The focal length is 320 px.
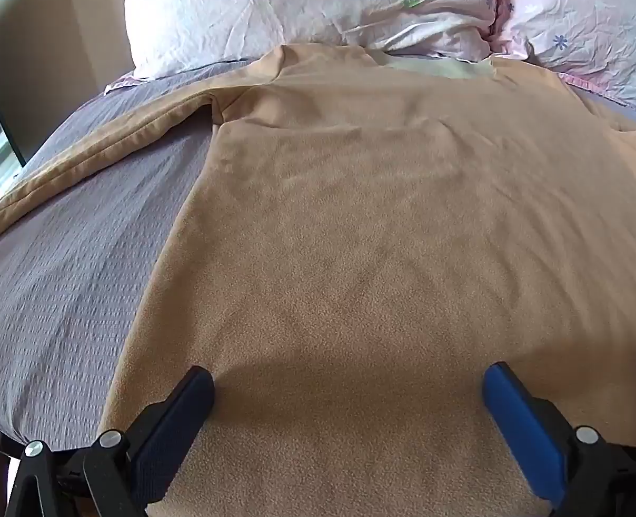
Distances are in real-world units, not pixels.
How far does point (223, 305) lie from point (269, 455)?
0.064m

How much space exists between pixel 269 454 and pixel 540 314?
0.123m

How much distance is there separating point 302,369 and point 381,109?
0.670 feet

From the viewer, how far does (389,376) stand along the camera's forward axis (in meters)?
0.108

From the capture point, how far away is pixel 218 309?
13.1cm

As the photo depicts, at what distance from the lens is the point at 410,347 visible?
114 mm

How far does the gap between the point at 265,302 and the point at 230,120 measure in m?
0.169

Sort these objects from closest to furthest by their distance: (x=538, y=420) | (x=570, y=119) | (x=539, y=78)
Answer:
(x=538, y=420), (x=570, y=119), (x=539, y=78)

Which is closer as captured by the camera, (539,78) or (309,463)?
(309,463)

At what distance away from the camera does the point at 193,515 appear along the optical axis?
0.080m

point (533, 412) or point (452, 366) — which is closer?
point (533, 412)

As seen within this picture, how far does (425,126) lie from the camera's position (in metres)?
0.215

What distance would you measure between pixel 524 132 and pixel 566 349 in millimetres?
192

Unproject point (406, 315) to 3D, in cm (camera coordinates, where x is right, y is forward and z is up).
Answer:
(3.5, 12.3, -2.2)

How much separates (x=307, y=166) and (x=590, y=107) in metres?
0.393

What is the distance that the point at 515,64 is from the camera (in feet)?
1.031

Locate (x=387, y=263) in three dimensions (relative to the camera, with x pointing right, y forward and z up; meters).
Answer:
(0.030, 0.139, -0.002)

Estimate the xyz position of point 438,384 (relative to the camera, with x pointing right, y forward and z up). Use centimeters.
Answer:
(4.2, 10.4, -4.5)

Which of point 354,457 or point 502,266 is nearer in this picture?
point 354,457

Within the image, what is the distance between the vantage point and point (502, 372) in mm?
90

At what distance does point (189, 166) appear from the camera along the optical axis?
0.682 ft

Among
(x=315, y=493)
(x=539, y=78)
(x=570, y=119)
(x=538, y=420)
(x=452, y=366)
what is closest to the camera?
(x=538, y=420)

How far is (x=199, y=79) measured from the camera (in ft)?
1.130
